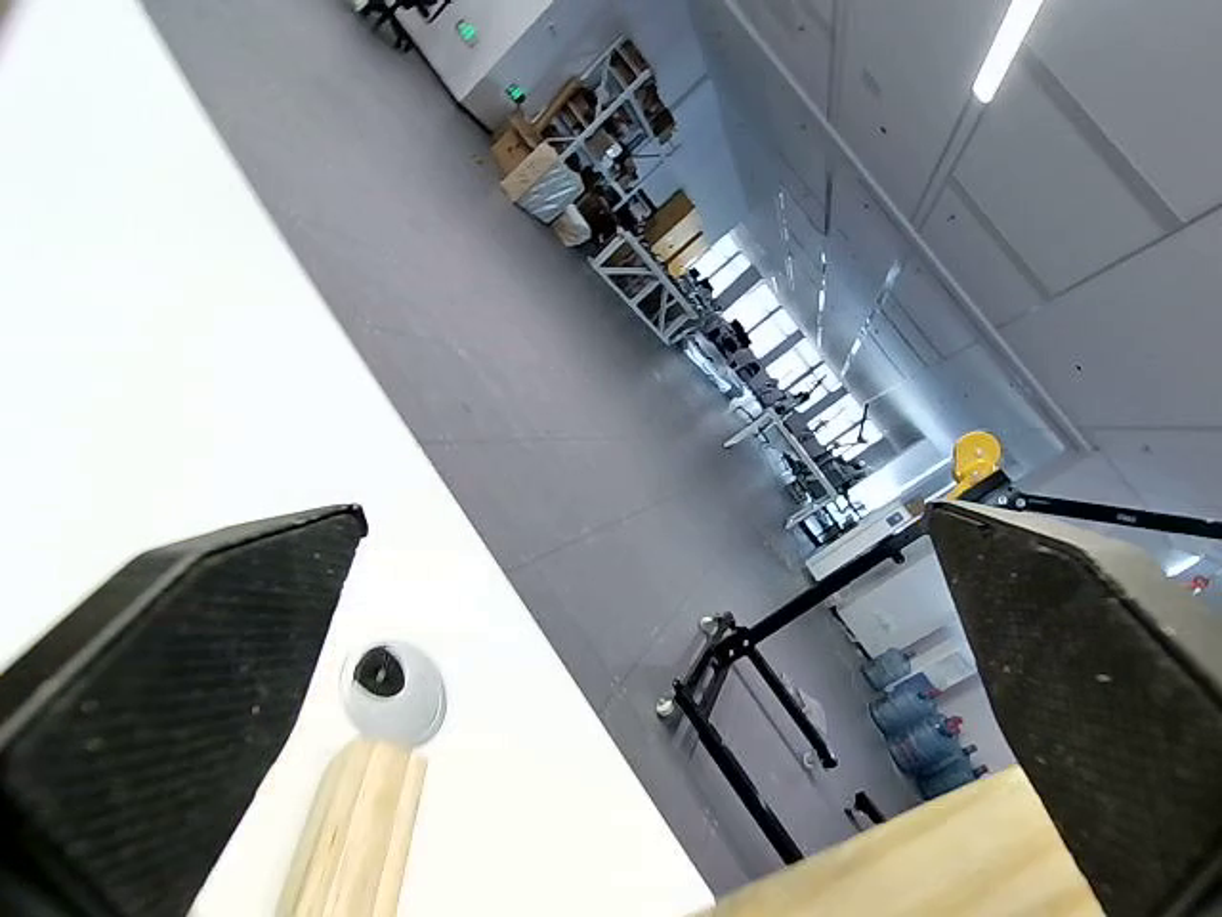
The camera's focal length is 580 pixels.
Please work out how wide the small round grey grommet @ (392, 688) is.
Answer:
Approximately 5.4 centimeters.
